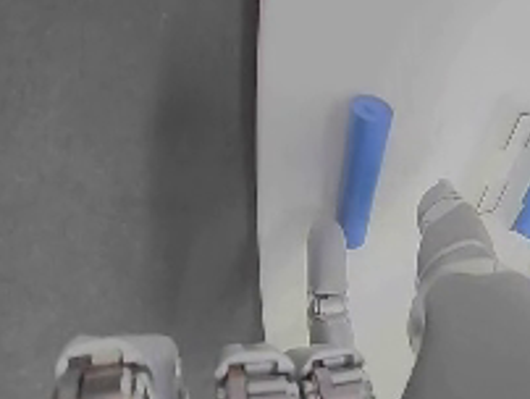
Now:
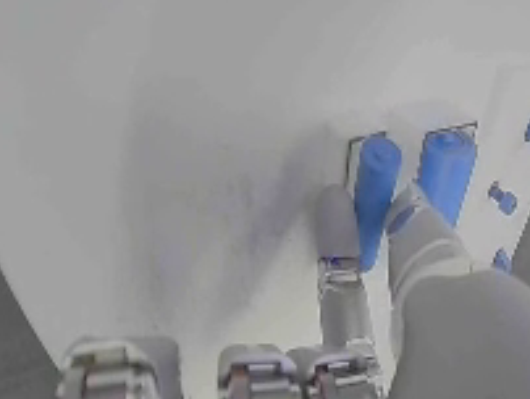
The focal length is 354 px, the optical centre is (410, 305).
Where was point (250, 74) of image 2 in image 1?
[471, 39]
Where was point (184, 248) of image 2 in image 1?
[384, 152]
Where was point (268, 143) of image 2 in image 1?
[464, 93]
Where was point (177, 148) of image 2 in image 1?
[410, 72]
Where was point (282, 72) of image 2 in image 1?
[489, 45]
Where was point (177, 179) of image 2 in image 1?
[400, 96]
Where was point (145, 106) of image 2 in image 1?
[403, 31]
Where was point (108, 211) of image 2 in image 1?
[348, 100]
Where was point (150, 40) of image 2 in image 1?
out of view
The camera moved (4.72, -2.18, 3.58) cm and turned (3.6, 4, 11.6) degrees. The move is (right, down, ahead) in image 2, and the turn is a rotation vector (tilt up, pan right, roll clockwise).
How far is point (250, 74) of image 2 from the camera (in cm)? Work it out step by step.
Match in image 1: (471, 39)
Lens distortion: too large to triangulate
Depth by eye ≈ 9.2 cm
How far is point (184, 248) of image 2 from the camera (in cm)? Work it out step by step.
Match in image 1: (384, 152)
Lens distortion: too large to triangulate
Depth by eye ≈ 10.5 cm
